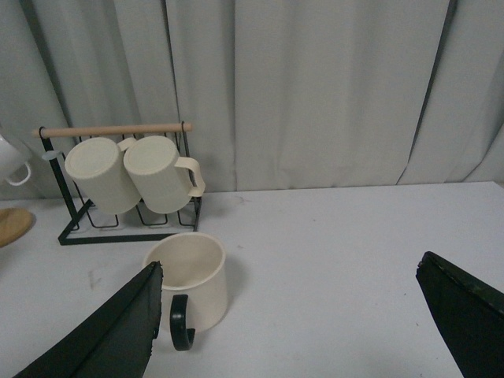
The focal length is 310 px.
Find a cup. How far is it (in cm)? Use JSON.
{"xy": [191, 257], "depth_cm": 41.3}
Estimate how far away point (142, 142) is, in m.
0.447
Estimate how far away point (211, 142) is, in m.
0.579
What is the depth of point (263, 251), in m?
0.498
